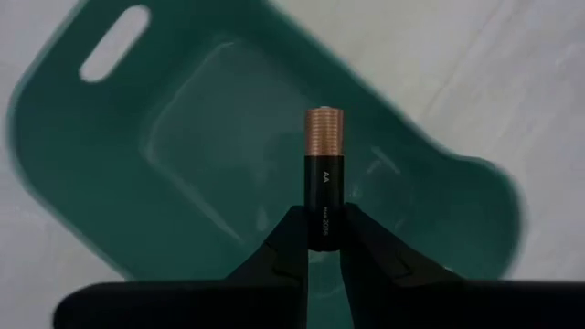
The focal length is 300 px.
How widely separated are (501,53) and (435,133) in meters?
0.052

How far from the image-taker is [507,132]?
0.494 feet

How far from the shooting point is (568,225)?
0.152 metres

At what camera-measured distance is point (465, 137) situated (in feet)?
0.495

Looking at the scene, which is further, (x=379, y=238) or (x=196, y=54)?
(x=196, y=54)

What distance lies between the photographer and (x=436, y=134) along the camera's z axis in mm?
151

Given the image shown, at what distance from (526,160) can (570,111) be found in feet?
0.108

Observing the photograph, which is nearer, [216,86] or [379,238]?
[379,238]

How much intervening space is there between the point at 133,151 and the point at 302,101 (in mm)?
89

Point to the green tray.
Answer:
[137,210]

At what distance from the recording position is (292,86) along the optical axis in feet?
0.492

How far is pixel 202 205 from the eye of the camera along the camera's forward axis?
0.151 metres

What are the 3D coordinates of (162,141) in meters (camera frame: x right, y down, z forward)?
(-0.068, -0.013, 0.151)

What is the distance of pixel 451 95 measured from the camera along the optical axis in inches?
5.91

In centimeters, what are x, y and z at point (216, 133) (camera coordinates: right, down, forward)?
(-4.0, -1.7, 15.0)

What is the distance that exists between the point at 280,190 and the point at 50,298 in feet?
0.455

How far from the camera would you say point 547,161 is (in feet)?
0.495
